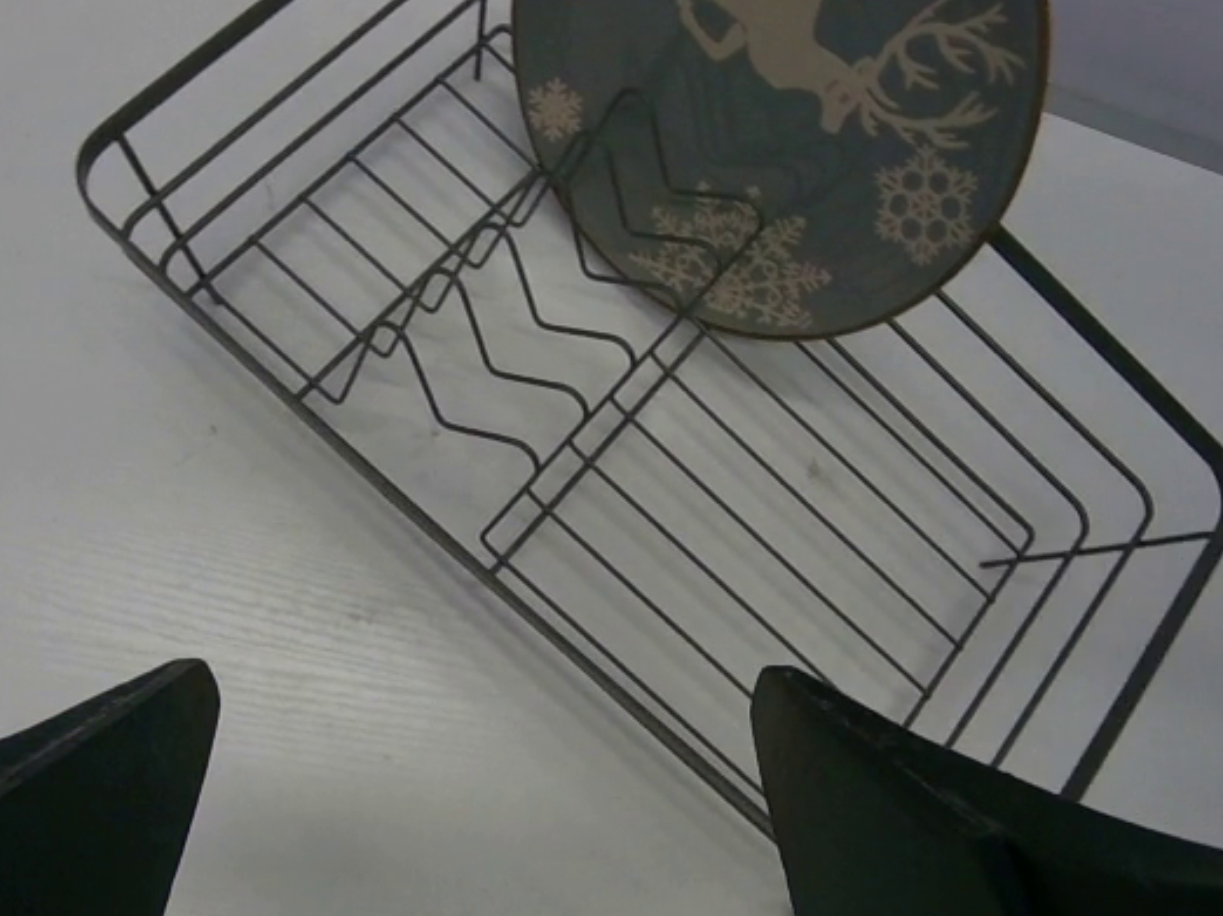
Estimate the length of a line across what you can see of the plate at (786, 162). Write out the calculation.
Physical span ≈ 19.8 cm
Edges: (549, 167), (1025, 167)
Span in pixels = 1025 - 549 = 476 px
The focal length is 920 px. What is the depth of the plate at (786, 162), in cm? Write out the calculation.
Depth = focal length * physical span / span in pixels = 920 * 19.8 / 476 = 38.3 cm
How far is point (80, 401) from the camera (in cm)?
38.2
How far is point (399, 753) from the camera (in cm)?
38.7
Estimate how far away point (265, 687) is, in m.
0.380
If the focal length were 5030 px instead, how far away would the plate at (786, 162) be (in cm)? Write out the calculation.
Depth = focal length * physical span / span in pixels = 5030 * 19.8 / 476 = 209.2 cm
